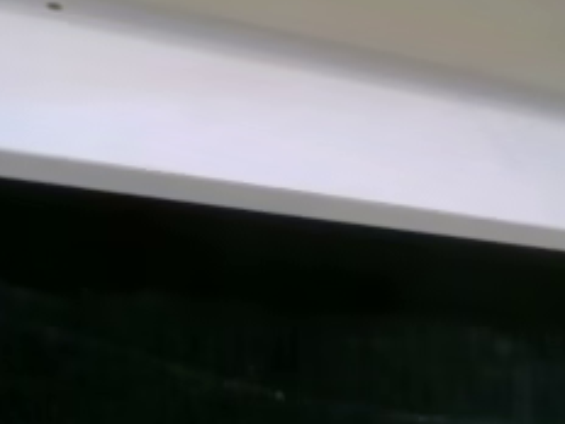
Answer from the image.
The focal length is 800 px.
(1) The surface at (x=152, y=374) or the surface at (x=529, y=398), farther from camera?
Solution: the surface at (x=529, y=398)
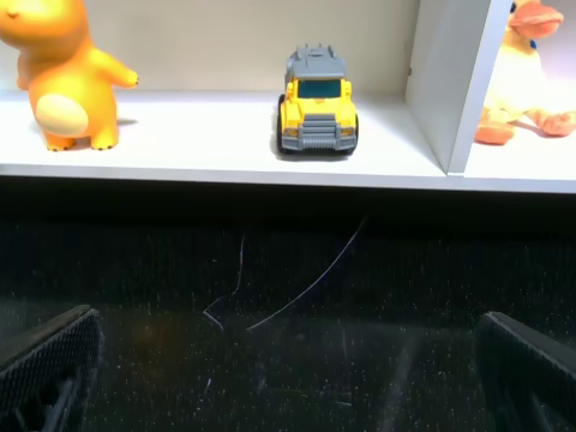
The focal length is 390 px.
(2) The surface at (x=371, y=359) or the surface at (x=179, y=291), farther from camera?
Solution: the surface at (x=179, y=291)
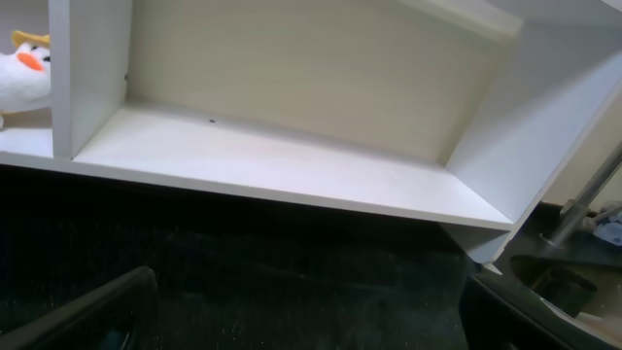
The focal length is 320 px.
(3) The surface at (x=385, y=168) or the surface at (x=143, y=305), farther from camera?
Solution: the surface at (x=385, y=168)
